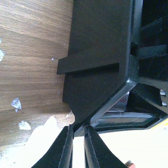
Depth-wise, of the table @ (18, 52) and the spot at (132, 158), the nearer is the table @ (18, 52).
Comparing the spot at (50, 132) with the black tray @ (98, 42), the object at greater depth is the spot at (50, 132).
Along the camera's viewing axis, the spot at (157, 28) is 10.4 cm out.
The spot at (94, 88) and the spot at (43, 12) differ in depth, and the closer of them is the spot at (94, 88).
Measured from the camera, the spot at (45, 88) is 12.2 cm away.
